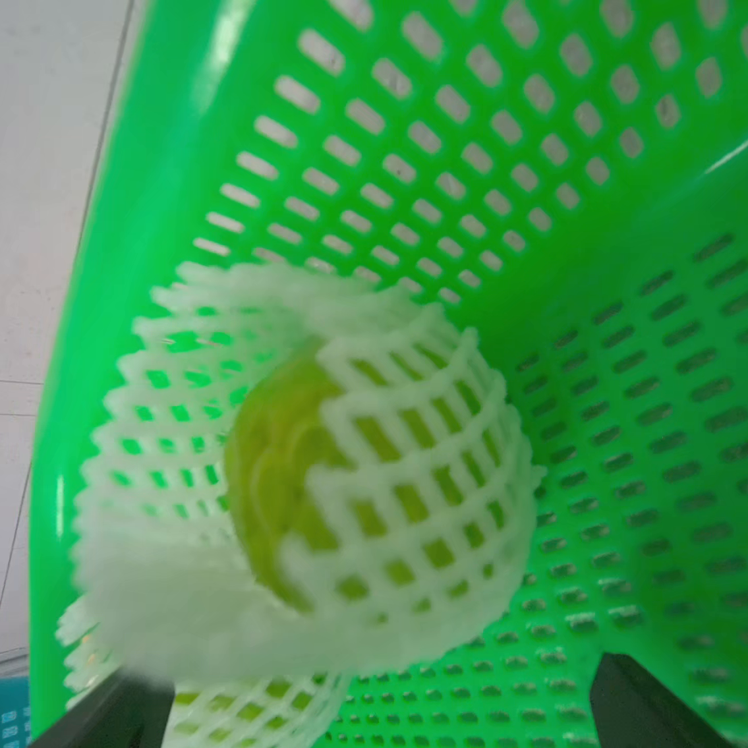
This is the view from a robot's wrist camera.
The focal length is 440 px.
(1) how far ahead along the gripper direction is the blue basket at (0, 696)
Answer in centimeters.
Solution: 16
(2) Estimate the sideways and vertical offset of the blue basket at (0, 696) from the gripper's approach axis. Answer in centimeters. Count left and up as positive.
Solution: [30, -25]
